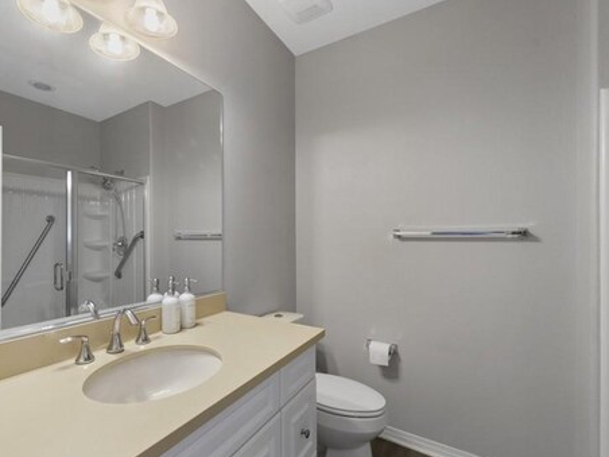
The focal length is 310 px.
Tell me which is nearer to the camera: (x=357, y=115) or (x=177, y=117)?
(x=177, y=117)

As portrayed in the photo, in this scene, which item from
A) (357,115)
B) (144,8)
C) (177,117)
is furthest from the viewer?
(357,115)

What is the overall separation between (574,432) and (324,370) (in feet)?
3.78

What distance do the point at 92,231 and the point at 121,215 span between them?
0.42 ft

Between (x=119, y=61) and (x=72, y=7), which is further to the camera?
(x=119, y=61)

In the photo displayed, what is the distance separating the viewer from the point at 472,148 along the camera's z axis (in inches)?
68.6

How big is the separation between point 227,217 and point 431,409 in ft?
4.88

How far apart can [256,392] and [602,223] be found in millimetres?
1456

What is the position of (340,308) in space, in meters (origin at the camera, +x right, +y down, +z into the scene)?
(0.20, 0.50, 1.98)

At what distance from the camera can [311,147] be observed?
2.12 m

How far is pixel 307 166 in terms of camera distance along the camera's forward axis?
2123 mm

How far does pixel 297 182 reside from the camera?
2153 millimetres

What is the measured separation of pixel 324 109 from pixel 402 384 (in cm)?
171

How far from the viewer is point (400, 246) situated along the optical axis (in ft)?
6.07

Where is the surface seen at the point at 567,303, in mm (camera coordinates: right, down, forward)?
(1117, 338, 1564)

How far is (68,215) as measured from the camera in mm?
855

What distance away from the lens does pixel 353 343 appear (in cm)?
194

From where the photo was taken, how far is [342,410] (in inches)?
53.4

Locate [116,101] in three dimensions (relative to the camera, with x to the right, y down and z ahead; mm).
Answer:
(-673, -448, 1036)

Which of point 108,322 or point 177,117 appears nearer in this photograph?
point 108,322

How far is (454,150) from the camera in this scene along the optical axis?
1771mm

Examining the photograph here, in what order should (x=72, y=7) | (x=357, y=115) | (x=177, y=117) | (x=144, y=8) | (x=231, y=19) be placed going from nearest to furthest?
(x=72, y=7) → (x=144, y=8) → (x=177, y=117) → (x=231, y=19) → (x=357, y=115)

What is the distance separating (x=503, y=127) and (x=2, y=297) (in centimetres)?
208
